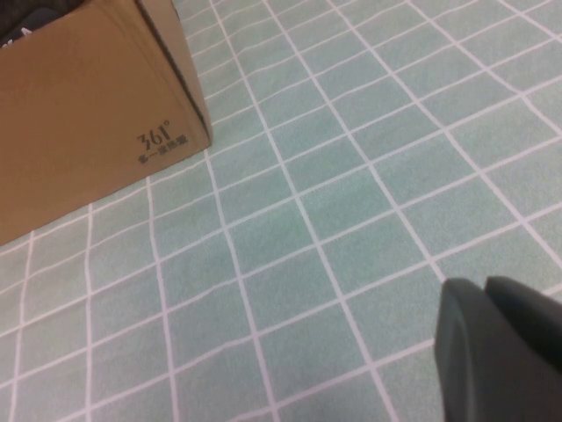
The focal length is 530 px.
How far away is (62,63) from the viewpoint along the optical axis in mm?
304

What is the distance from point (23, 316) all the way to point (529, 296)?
306 mm

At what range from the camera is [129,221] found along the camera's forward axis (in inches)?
13.78

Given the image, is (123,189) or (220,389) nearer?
(220,389)

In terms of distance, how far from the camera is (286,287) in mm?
258

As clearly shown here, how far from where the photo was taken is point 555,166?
24.5 centimetres

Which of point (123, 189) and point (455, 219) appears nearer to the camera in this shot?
point (455, 219)

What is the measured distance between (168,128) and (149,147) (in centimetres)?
1.9

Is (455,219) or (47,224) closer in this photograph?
(455,219)

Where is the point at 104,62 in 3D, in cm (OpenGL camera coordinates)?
(-10.0, 9.2, -31.0)

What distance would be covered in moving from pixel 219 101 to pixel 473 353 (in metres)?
0.347

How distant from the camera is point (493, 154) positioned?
10.38 inches

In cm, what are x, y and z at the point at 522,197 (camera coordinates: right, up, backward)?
(10.9, 1.1, -24.0)

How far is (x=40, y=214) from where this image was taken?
14.87 inches

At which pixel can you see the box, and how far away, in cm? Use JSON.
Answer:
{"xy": [89, 115], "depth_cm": 33.1}

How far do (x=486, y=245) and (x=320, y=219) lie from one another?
0.084m

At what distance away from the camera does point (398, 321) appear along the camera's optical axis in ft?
0.729

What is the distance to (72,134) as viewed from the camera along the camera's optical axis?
0.338 metres
